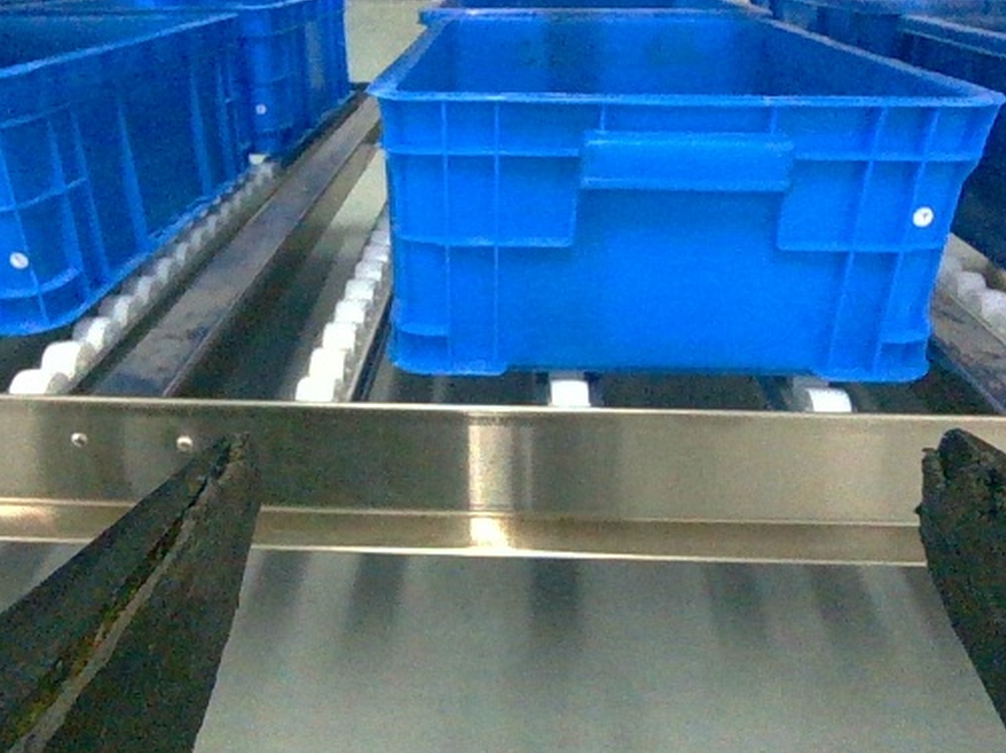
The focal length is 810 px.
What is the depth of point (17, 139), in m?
0.471
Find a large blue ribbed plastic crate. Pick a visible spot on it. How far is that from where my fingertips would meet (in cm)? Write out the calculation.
Where the fingertips would meet: at (558, 488), depth ≈ 10.1 cm
Large blue ribbed plastic crate: at (709, 193), depth ≈ 41.2 cm
Forward = object depth - fingertip depth = 41.2 - 10.1 = 31.1 cm
Right of the fingertips ≈ 10.5 cm
Down from the fingertips ≈ -8.1 cm
Distance = √(forward² + right² + down²) = √(31.1² + 10.5² + (-8.1)²) = 33.8 cm
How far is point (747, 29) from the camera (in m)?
0.777
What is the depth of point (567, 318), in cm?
45.0
